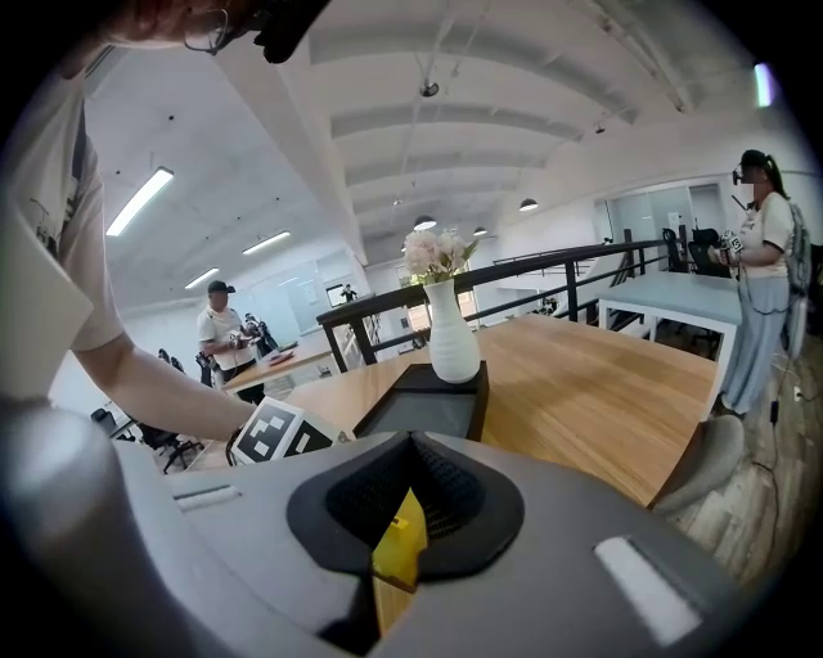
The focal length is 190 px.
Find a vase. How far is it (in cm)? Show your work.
Position in the image: (453, 346)
Edges: (436, 283), (462, 382)
Apparent size = √((462 − 436)² + (382 − 283)²) = 102 px
Real size ≈ 19.7 cm
Depth = focal length × real size ÷ apparent size = 190 × 19.7 ÷ 102 = 36.7 cm
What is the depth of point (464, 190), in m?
5.215
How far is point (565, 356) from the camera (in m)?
0.472
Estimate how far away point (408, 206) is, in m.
5.363
